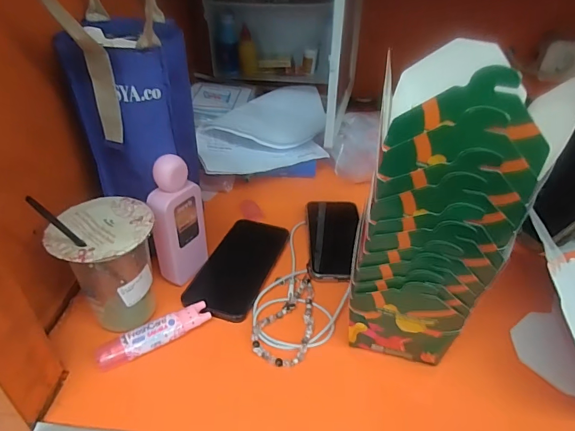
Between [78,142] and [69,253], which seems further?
[78,142]

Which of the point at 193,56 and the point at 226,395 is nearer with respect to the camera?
the point at 226,395

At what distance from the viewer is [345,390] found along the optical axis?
0.389 meters

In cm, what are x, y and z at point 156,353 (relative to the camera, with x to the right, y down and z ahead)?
(-12.8, 13.4, 40.1)

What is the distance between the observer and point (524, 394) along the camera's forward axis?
38.6cm

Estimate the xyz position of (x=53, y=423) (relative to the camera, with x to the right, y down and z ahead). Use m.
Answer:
(-0.199, 0.176, 0.349)

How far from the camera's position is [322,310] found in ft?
1.493

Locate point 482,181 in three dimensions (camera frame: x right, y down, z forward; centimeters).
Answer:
(12.1, -2.1, 25.5)

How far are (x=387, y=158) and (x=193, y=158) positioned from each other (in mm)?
276

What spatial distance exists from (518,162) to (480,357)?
10.03 inches

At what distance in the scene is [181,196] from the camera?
427 millimetres

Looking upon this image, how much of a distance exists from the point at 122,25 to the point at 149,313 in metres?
0.325

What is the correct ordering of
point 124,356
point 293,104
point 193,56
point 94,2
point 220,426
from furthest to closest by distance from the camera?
point 193,56 > point 293,104 > point 94,2 > point 124,356 > point 220,426

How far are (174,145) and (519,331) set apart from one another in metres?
0.412

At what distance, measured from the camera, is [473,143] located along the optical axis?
24.8cm

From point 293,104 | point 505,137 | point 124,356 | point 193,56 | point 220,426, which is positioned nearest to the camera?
point 505,137

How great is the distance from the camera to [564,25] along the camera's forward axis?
0.907 metres

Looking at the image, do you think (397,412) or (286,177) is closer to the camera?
(397,412)

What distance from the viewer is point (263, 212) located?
59.5cm

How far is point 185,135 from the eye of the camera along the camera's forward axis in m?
0.460

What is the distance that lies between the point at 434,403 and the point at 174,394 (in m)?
0.241

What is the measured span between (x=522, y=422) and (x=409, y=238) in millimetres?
219

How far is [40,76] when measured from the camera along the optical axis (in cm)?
39.0
